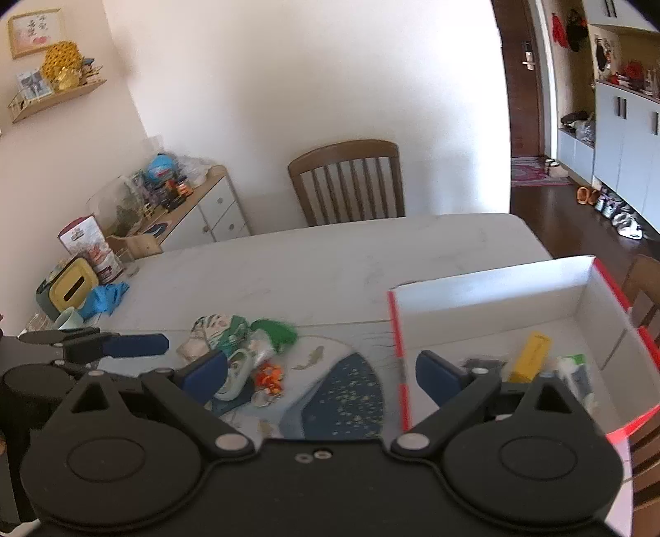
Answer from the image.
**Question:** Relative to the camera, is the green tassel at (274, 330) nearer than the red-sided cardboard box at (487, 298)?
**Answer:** no

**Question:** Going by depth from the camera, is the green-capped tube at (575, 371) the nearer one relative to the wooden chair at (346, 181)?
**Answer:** yes

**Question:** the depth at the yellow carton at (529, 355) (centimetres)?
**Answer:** 28.8 centimetres

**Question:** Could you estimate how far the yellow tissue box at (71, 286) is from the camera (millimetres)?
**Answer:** 667 millimetres

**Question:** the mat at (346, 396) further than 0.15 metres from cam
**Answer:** yes

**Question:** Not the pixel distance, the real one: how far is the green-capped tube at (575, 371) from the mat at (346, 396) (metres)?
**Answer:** 0.274 metres

